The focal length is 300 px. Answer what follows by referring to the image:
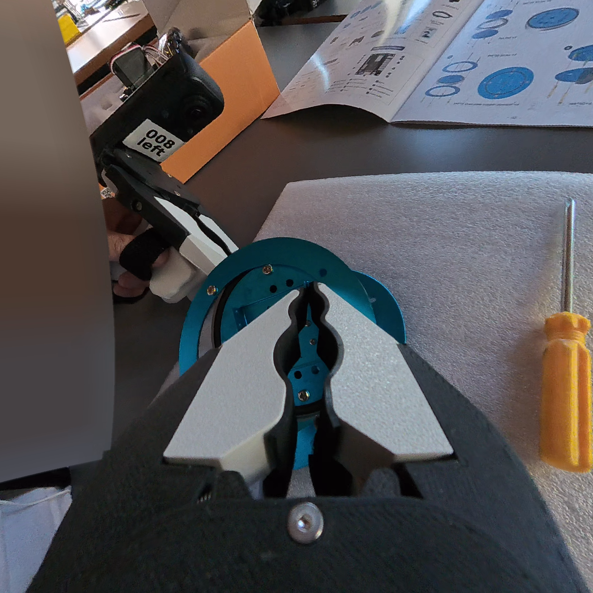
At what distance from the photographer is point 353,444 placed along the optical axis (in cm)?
6.5

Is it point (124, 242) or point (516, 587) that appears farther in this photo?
point (124, 242)

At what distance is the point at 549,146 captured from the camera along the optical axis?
204 millimetres

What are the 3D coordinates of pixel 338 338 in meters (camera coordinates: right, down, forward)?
(0.014, 0.014, 0.097)

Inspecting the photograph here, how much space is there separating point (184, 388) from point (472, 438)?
7.2 cm

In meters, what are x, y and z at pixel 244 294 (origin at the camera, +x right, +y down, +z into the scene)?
(-0.028, 0.000, 0.165)

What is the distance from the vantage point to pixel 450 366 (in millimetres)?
152

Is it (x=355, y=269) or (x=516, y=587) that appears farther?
(x=355, y=269)

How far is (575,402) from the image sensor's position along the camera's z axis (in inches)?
4.53

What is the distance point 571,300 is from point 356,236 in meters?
0.13

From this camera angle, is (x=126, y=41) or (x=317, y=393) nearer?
(x=317, y=393)

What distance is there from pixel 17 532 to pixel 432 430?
0.880ft

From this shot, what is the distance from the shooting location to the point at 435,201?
0.21m

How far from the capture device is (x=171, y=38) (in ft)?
1.53

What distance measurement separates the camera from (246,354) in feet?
0.30

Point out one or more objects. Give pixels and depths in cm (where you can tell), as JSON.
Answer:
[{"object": "open cardboard box", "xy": [231, 71], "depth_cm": 38.7}, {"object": "orange-handled screwdriver", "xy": [567, 393], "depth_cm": 11.8}, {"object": "foam sheet", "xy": [456, 245], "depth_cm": 18.8}, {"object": "ring plate", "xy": [274, 253]}, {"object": "dark table", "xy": [340, 149], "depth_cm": 30.8}, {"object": "assembly", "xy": [306, 342]}]

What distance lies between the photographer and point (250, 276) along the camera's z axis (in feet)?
0.54

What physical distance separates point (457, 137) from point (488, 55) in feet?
0.37
